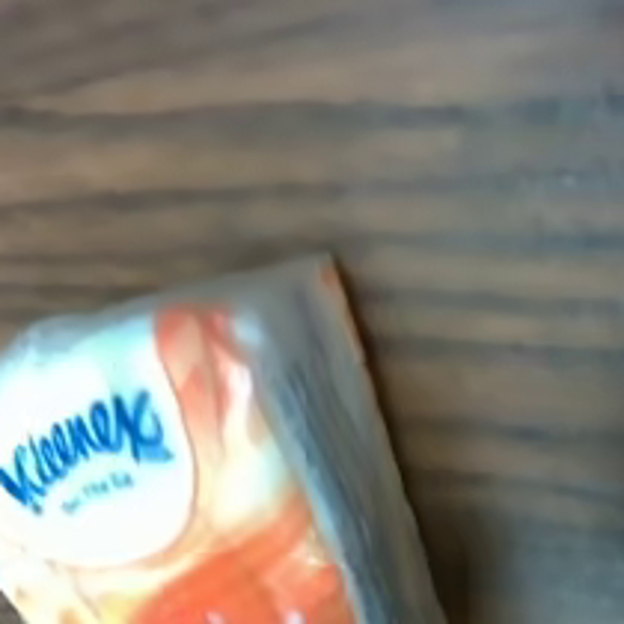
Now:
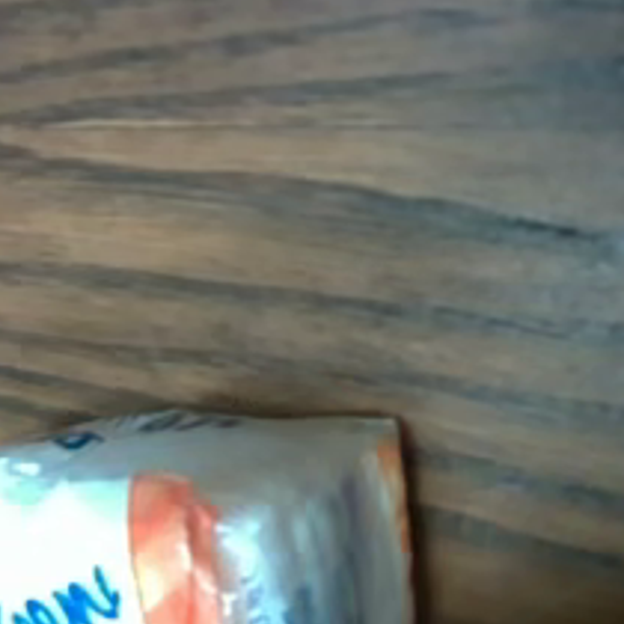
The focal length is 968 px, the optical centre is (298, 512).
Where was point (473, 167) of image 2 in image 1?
[386, 75]
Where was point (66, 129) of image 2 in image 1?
[85, 91]
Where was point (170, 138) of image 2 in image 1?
[164, 85]
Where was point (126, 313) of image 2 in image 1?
[143, 225]
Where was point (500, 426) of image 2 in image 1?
[430, 262]
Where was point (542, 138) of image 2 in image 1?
[430, 47]
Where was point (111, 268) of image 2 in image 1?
[128, 192]
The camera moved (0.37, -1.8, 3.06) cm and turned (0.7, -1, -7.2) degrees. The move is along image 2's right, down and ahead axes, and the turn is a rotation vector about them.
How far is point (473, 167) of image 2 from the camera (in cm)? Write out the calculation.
Match in image 1: (386, 75)
Lens distortion: small
Corrected for the turn = (386, 75) rotated by (-0.7, 1, 7.2) degrees = (456, 104)
Parallax in y = 104 - 167 = -63 px
Pixels from centre = 104 - 512 = -408 px
Depth = (focal length × move down - pixels from centre × move ahead) / parallax = (968 × (-1.8) - (-408) × 3.06) / (-63) = (-1742.4 - (-1248.48)) / (-63) = -493.92 / (-63) = 7.8 cm
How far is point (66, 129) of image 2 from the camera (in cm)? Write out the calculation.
Match in image 1: (85, 91)
Lens distortion: small
Corrected for the turn = (85, 91) rotated by (-0.7, 1, 7.2) degrees = (157, 84)
Parallax in x = 157 - 66 = 91 px
Pixels from centre = 157 - 298 = -141 px
Depth = (focal length × move right - pixels from centre × move ahead) / parallax = (968 × 0.37 - (-141) × 3.06) / 91 = (358.16 - (-431.46)) / 91 = 789.62 / 91 = 8.7 cm
